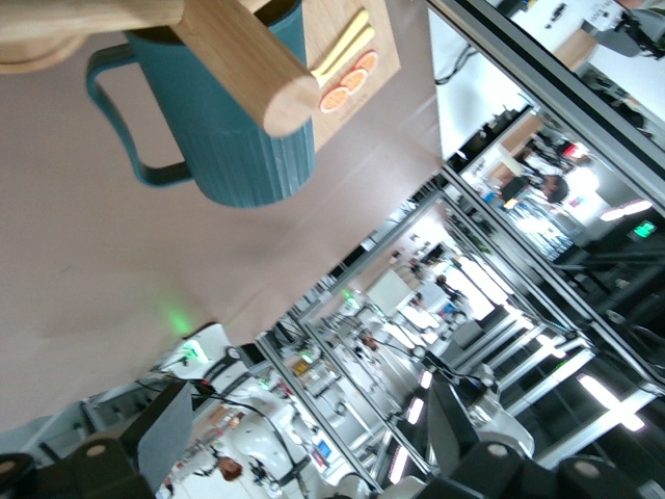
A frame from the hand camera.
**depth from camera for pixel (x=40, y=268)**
545 mm

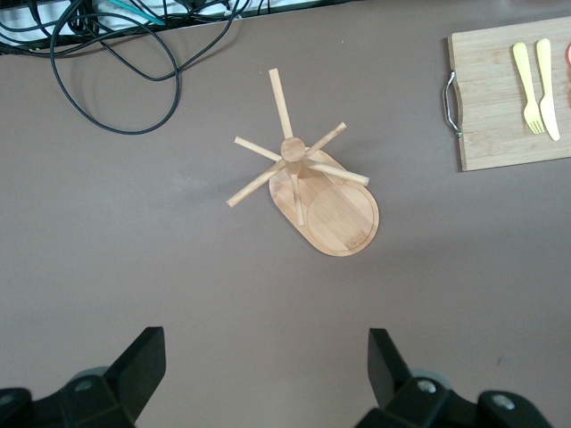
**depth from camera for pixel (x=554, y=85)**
595 mm

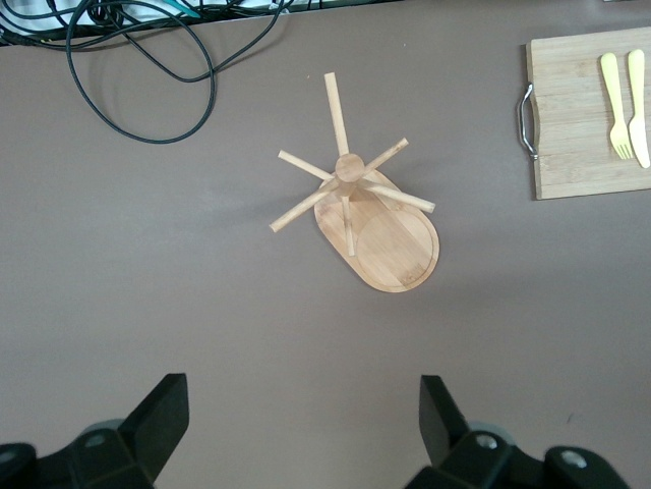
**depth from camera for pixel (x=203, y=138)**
614 mm

